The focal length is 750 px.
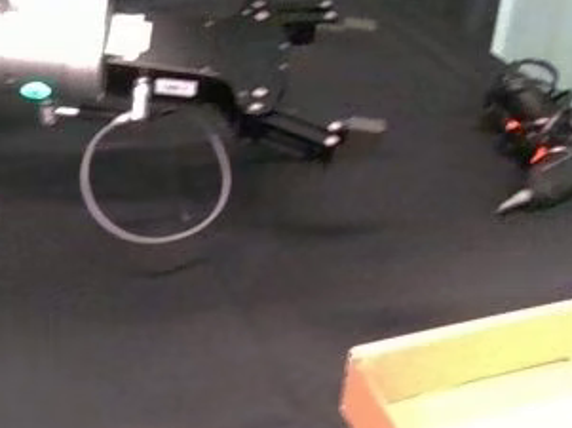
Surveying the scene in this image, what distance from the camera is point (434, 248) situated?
0.481m

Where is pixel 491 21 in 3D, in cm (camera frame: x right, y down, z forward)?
(29.0, -27.1, 112.6)

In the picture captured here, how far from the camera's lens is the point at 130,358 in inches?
14.75

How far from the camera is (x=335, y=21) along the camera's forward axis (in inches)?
17.38

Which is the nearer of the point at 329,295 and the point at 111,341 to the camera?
the point at 111,341

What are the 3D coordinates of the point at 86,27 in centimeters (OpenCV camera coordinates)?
(-10.1, -9.4, 38.0)

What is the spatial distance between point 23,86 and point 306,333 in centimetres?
19.8

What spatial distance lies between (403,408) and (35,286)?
0.213m

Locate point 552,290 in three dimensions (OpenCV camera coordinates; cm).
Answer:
(15.7, 4.6, 45.8)

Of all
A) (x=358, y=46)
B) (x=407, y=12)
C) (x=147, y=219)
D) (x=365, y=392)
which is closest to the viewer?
(x=365, y=392)

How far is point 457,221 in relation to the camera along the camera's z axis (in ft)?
1.667

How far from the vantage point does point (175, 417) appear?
0.346 m

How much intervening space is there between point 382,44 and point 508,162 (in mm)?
227

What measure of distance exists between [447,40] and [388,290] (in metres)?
0.408

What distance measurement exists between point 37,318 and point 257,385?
12.6 centimetres

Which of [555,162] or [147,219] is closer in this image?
[147,219]

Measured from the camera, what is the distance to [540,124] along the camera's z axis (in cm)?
55.4

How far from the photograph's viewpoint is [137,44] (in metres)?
0.393

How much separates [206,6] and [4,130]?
12.98 inches

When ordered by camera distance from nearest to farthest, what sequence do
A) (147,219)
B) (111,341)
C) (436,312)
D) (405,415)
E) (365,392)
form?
(365,392), (405,415), (111,341), (436,312), (147,219)

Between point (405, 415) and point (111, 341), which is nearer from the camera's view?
point (405, 415)

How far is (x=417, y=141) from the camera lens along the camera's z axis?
596 mm

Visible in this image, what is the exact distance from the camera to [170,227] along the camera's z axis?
0.472 metres
